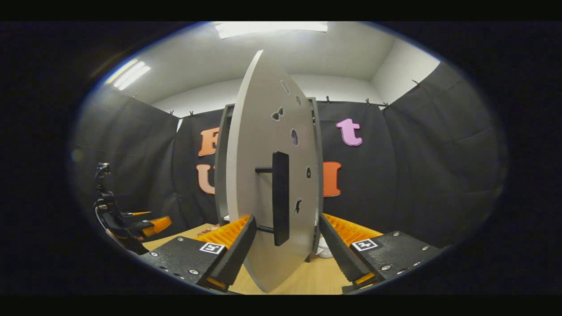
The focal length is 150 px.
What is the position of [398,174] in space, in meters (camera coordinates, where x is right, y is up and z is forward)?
(0.879, -0.133, 0.785)

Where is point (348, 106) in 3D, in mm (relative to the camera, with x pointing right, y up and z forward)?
(552, 487, 1000)

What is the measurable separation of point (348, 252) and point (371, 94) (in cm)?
244.3

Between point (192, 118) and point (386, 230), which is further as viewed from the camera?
point (192, 118)

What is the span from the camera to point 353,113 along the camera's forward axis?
973 millimetres

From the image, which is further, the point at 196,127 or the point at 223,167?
the point at 196,127

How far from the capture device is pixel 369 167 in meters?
0.859

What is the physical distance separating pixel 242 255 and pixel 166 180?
1.329 metres

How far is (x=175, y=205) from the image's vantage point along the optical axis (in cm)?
98.2

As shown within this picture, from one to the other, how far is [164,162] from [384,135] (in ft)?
6.127

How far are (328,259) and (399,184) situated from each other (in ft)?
2.552

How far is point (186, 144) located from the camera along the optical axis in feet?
3.726

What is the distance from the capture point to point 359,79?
5.828 ft

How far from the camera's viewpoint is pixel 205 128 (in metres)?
1.180

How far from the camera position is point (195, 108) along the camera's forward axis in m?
1.643

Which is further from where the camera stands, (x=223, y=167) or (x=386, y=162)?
(x=386, y=162)

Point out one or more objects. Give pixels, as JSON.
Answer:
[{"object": "door", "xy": [260, 176]}]

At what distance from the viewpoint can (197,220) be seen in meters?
1.061
